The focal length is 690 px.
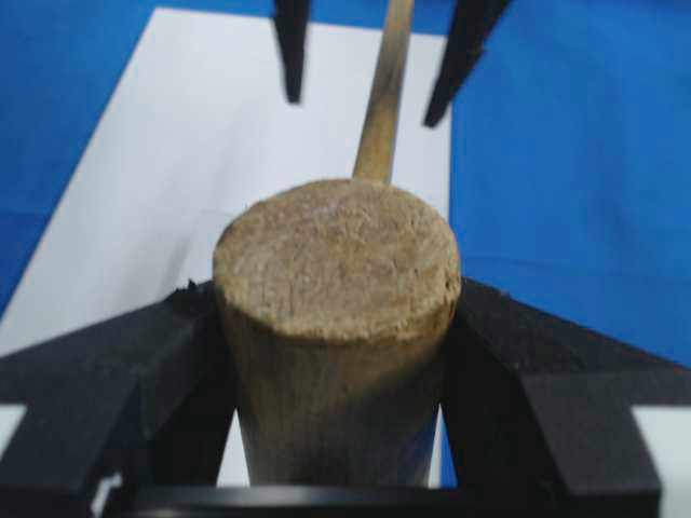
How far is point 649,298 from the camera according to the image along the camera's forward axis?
38.2 centimetres

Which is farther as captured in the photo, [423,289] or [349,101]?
[349,101]

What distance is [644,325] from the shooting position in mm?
370

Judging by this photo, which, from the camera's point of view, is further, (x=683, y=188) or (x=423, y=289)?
(x=683, y=188)

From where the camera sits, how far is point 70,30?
508 mm

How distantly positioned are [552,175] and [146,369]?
38.7 centimetres

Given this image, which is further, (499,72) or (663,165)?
(499,72)

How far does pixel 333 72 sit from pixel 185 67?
0.342 ft

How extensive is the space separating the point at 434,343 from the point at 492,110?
39.5cm

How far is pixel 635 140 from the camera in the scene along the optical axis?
0.462 meters

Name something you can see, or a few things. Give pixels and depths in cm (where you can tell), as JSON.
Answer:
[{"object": "thin handle", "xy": [382, 97]}, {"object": "hammer", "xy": [336, 325]}, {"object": "white board", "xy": [194, 139], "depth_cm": 43.7}]

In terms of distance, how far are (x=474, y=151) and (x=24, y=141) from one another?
28.8cm

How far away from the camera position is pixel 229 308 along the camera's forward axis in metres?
0.106

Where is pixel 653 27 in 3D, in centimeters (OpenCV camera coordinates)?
(25.6, -18.3, 54.5)

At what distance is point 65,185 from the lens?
1.353 feet

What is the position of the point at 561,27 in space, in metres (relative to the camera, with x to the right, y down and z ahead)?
(0.180, -0.180, 0.539)

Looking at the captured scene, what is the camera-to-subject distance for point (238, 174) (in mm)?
419

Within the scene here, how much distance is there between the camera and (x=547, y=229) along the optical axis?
1.342ft
